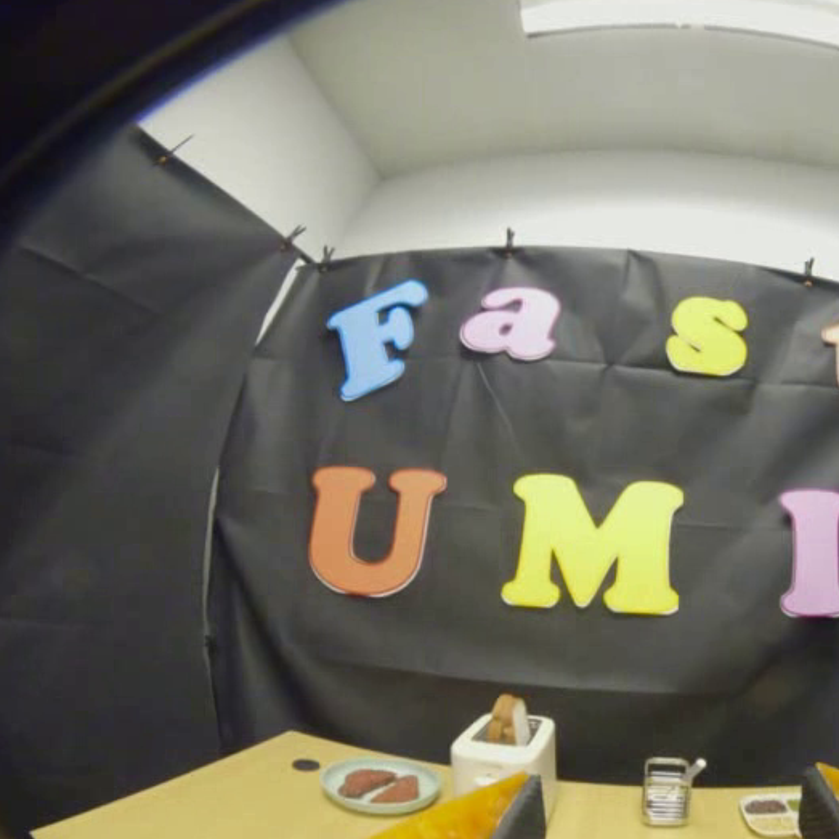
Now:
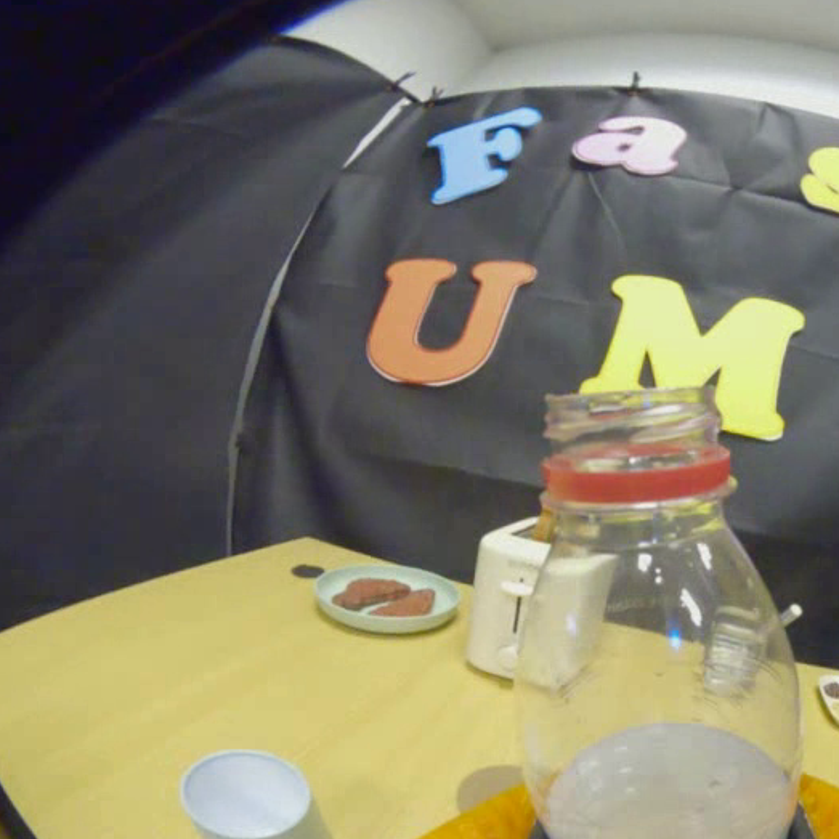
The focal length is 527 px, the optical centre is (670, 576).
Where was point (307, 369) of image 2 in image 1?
[259, 577]
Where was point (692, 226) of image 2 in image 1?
[575, 414]
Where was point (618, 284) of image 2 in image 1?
[518, 486]
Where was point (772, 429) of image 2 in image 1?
[669, 603]
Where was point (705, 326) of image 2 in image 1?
[598, 518]
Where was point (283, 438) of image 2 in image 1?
[250, 645]
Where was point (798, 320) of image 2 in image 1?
[677, 496]
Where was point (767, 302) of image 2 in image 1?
[649, 484]
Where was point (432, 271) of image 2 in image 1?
[353, 481]
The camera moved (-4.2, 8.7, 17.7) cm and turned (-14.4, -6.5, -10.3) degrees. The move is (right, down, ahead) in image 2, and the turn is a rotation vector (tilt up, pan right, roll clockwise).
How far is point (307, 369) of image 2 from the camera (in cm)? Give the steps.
Match in image 1: (259, 577)
Lens distortion: too large to triangulate
Depth ≈ 82.7 cm
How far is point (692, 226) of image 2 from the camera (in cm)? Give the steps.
Match in image 1: (575, 414)
Lens distortion: too large to triangulate
Depth ≈ 79.1 cm
